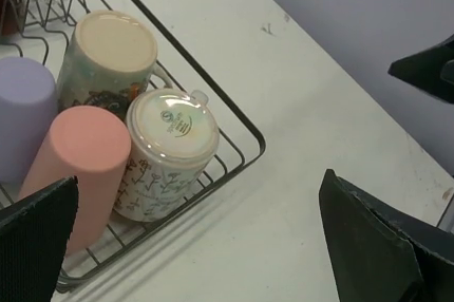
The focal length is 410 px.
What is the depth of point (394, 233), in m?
0.087
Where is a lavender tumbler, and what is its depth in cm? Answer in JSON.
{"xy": [15, 102], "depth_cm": 31.9}
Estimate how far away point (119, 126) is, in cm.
32.1
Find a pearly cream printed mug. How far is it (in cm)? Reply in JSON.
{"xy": [172, 127], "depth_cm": 36.1}
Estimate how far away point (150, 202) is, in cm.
38.9
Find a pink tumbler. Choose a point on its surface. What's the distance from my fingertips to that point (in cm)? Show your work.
Where the fingertips would meet: pixel (197, 201), depth ≈ 14.8 cm
Pink tumbler: pixel (88, 140), depth ≈ 29.9 cm
Ahead = object depth - fingertip depth = 29.9 - 14.8 = 15.1 cm
Right of the fingertips ≈ -8.8 cm
Down from the fingertips ≈ -1.9 cm
Total distance = √(ahead² + right² + down²) = √(15.1² + (-8.8)² + (-1.9)²) = 17.6 cm
